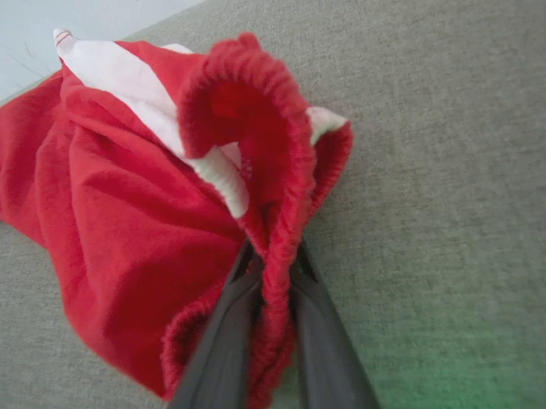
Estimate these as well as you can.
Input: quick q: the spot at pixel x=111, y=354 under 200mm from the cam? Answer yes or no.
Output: Yes.
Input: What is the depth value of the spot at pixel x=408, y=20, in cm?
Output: Looks like 13.3cm.
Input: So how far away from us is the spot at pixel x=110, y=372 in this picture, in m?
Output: Depth: 0.106m.
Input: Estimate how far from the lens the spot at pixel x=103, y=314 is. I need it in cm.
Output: That's 8.2cm.
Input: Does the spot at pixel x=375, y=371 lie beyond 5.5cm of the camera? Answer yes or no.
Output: Yes.
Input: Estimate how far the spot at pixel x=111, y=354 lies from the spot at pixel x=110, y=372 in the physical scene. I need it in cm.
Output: About 3.3cm, straight-line.
